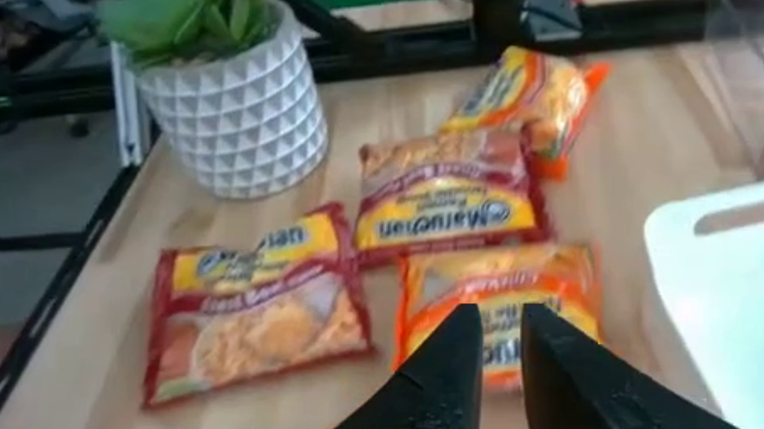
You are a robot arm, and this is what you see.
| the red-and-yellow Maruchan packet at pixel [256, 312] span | 13.6 centimetres |
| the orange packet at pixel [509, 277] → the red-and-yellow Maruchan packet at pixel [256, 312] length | 15.7 centimetres |
